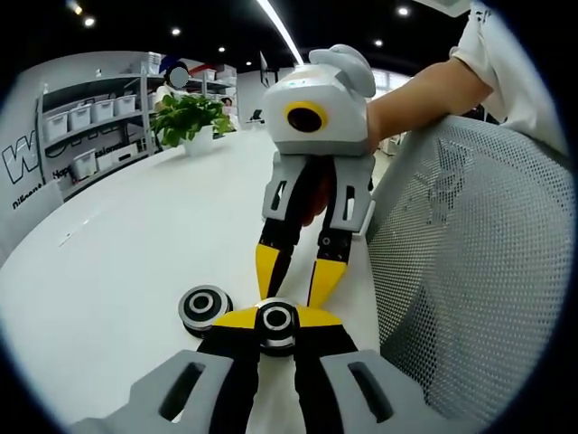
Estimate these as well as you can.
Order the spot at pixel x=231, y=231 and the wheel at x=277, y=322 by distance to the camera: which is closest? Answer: wheel at x=277, y=322
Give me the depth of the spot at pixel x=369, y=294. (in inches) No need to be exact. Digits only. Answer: 6
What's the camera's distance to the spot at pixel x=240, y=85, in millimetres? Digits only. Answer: 4585
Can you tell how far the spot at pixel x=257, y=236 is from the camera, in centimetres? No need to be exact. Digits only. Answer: 23
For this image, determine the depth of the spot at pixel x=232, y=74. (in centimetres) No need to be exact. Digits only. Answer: 359
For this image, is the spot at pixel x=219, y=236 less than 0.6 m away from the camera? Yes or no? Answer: Yes.
